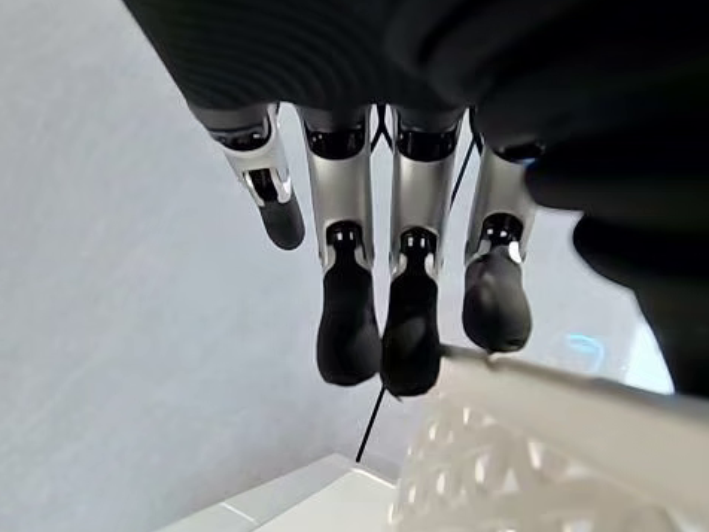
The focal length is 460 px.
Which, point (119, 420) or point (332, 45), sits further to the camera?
point (119, 420)

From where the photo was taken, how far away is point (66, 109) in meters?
0.729

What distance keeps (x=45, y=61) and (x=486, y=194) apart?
0.855 meters

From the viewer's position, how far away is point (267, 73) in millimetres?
75

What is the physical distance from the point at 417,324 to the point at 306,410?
0.433 metres

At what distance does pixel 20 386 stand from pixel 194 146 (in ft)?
1.254

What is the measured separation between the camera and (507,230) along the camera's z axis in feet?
0.416

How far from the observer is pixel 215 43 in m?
0.068

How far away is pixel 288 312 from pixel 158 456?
0.227m

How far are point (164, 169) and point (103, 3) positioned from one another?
312mm

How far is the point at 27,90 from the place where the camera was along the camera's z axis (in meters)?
0.756

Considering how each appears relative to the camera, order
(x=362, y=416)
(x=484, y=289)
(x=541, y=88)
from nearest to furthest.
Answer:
1. (x=541, y=88)
2. (x=484, y=289)
3. (x=362, y=416)

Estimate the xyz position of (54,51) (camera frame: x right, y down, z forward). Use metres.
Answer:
(-0.448, -0.320, 0.765)

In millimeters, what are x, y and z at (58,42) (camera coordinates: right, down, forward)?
(-443, -335, 768)

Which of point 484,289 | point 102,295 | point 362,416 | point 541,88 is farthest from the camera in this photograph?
point 102,295

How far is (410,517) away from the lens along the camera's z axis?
0.349ft

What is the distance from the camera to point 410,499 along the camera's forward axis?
5.27 inches

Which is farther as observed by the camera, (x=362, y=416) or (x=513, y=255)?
(x=362, y=416)

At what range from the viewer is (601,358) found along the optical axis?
0.474 metres

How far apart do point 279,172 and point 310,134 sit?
15 mm

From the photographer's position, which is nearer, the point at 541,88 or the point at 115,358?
the point at 541,88

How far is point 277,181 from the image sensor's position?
0.429 feet

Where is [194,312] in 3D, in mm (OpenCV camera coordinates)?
(-199, 59, 595)
